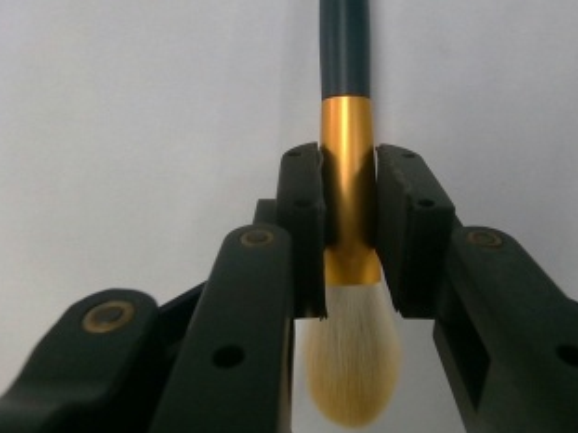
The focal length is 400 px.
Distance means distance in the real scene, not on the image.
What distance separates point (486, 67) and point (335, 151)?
5.5 centimetres

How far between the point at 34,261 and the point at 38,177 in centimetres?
2.8

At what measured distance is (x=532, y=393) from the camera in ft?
0.161

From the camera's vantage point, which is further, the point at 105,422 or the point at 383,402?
the point at 383,402

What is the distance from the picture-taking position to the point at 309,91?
12.1 centimetres

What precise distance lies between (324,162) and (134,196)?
0.219ft

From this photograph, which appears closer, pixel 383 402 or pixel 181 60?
pixel 383 402

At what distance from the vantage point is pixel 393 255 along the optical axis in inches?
3.47

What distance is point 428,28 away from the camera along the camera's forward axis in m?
0.113

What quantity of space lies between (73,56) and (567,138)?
15.1 centimetres

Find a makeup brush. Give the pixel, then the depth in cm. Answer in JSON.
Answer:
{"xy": [346, 181], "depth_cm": 9.8}

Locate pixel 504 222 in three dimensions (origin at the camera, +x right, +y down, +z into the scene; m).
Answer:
(0.066, 0.002, 0.117)

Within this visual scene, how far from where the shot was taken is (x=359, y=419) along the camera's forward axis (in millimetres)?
90

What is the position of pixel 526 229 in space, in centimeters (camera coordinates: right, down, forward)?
(7.2, 0.4, 11.6)

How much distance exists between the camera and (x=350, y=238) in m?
0.098

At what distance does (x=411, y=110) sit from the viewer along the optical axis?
11.7 centimetres

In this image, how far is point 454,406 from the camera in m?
0.127
